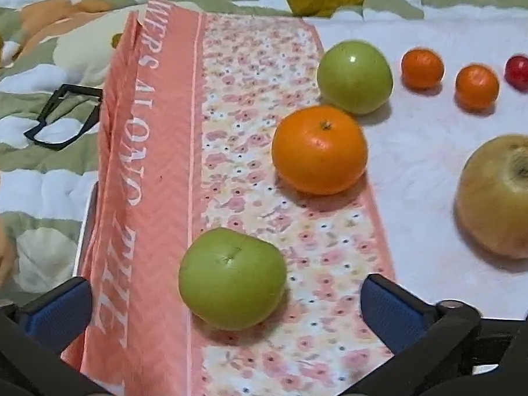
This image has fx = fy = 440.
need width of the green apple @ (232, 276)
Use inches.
roughly 2.0 inches
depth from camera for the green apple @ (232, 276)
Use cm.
roughly 19.4 centimetres
